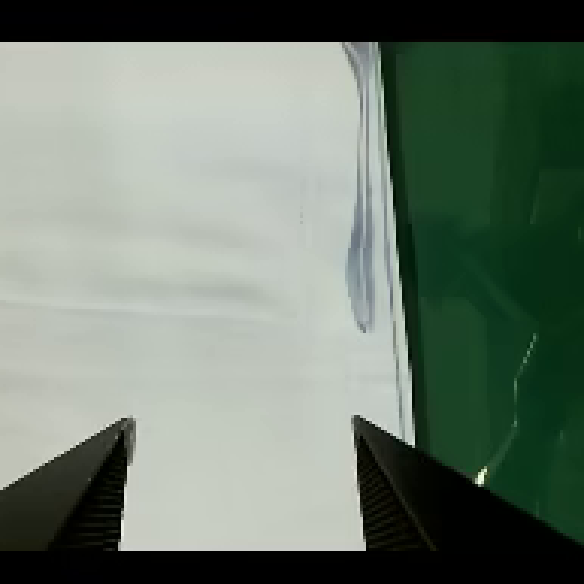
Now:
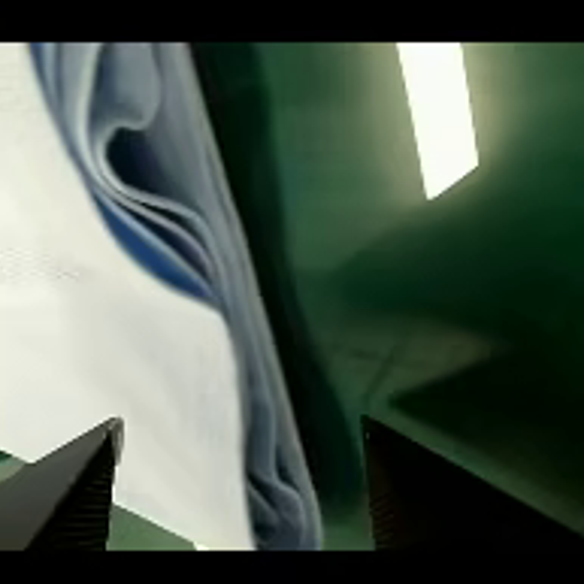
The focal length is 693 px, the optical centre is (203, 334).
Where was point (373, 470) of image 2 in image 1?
on the gripper
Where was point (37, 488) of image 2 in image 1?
on the gripper
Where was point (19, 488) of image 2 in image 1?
on the gripper
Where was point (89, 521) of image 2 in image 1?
on the gripper
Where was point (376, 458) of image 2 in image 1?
on the gripper
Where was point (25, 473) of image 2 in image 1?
on the gripper
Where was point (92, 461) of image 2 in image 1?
on the gripper
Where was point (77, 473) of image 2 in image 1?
on the gripper
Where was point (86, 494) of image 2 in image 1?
on the gripper
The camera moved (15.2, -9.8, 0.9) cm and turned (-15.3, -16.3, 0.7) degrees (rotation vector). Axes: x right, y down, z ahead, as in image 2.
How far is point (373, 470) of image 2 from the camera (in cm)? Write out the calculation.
Match in image 1: it moves with the camera, so can't triangulate
Depth by eye: about 16.2 cm
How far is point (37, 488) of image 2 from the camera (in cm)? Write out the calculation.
Match in image 1: it moves with the camera, so can't triangulate
Depth by eye: about 12.5 cm
